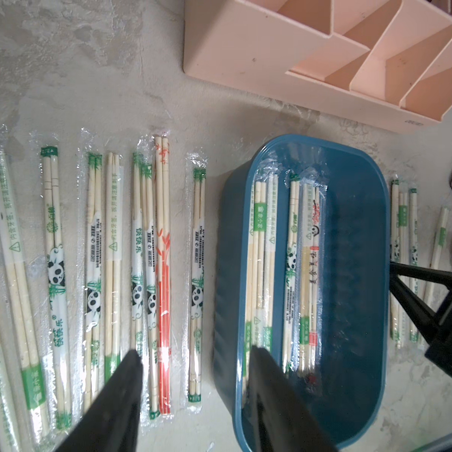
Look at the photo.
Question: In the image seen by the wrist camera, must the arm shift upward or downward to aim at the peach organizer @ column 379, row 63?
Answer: up

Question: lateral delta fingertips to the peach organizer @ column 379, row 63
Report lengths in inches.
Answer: right by 8.0

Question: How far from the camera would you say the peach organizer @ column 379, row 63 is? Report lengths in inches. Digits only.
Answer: 11.2

